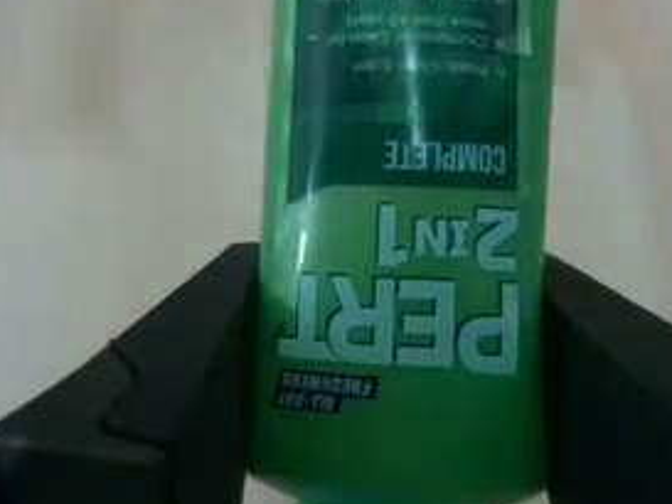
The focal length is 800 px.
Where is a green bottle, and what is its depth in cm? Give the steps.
Pixel: (407, 185)
Edges: (264, 195), (542, 204)
Size in the image = sqrt((542 - 264)**2 + (204 - 195)**2) = 278 px
True size ~ 3.1 cm
Distance = focal length * true size / size in the image = 800 * 3.1 / 278 = 8.9 cm
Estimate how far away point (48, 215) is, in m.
0.192
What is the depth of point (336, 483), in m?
0.081
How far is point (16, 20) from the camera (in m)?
0.212
